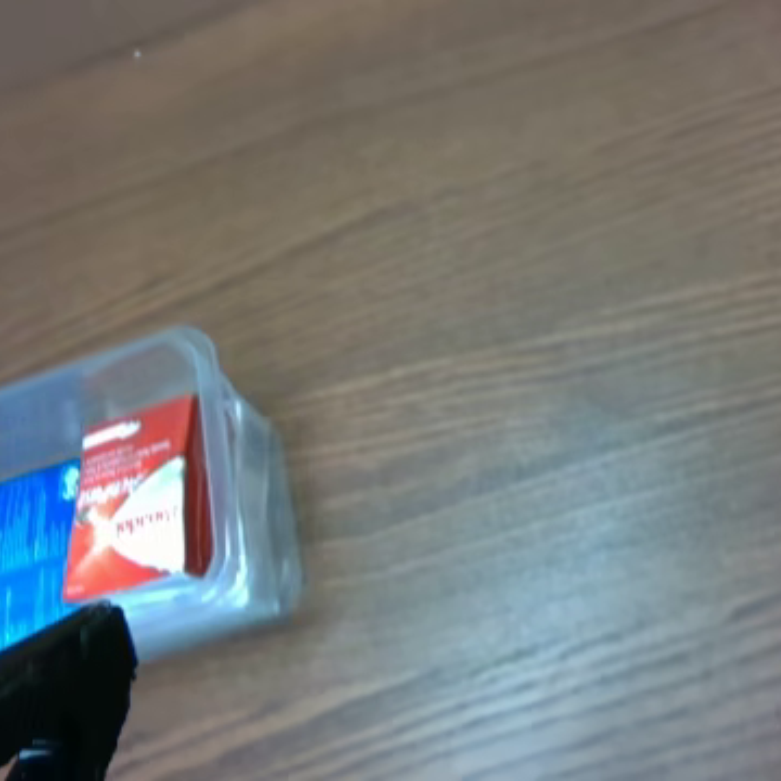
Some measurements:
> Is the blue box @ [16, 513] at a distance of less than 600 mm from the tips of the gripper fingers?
Yes.
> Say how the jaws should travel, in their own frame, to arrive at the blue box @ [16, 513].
Left 245 mm, down 153 mm, forward 249 mm.
